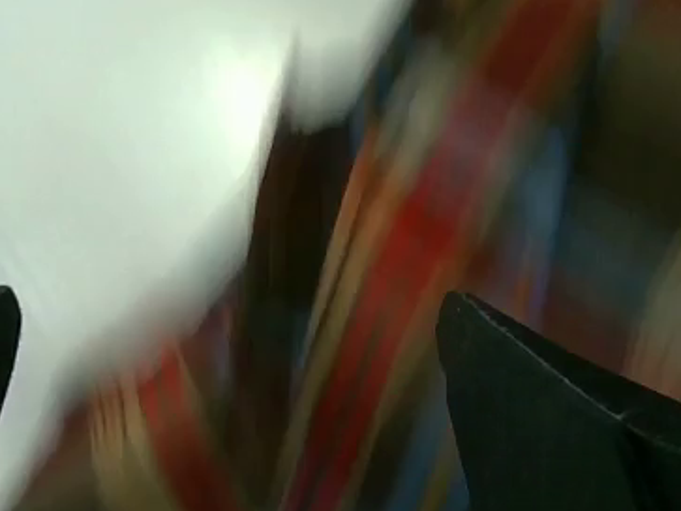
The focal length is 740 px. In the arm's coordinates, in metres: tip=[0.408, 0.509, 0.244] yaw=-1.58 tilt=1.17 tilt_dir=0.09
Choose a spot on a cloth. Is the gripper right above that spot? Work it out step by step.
Cloth: pixel (584, 141)
Spot straight below the gripper: (323, 369)
Error right in the image ≈ 0.105 m
Error up in the image ≈ 0.084 m
Image right, in the arm's axes = (cos(yaw), sin(yaw)) = (cos(-1.58), sin(-1.58)) = (-0.009, -1.000)
Image up, in the arm's axes = (-sin(yaw), cos(yaw)) = (1.000, -0.009)
Move = error right · image right + error up · image up = 0.105 · (-0.009, -1.000) + 0.084 · (1.000, -0.009) = (0.083, -0.106) m
Target = tip + move = (0.408, 0.509) + (0.083, -0.106) = (0.491, 0.403) m
Distance to move = √(0.083² + (-0.106)²) = 0.135 m
Lined up (within 0.02 m)? 0.135 ≥ 0.02, so no
